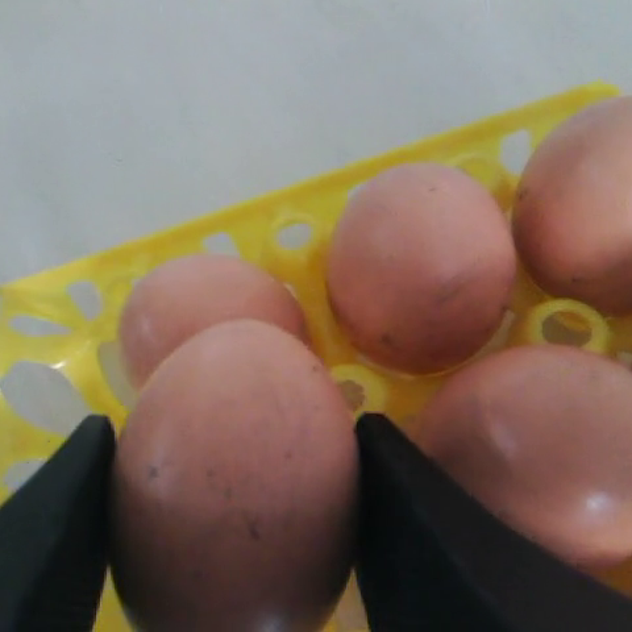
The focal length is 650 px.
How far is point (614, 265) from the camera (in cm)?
13.9
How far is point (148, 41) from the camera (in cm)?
30.8
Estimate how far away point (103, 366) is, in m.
0.199
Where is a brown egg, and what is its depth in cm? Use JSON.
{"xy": [237, 470], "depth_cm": 9.1}
